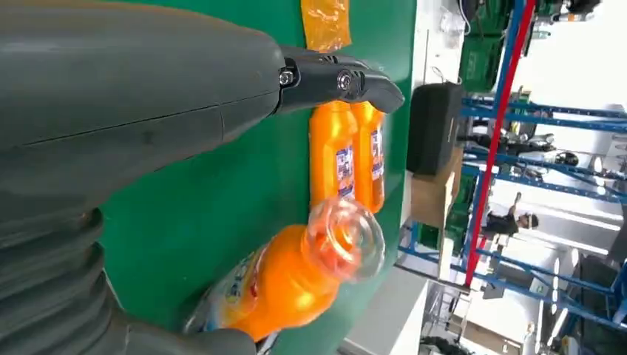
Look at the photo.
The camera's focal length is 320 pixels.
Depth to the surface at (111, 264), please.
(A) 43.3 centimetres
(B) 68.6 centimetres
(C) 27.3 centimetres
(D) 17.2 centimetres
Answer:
(C) 27.3 centimetres
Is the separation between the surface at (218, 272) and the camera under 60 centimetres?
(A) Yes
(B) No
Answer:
(A) Yes
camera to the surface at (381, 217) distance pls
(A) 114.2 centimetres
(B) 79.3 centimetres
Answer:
(B) 79.3 centimetres
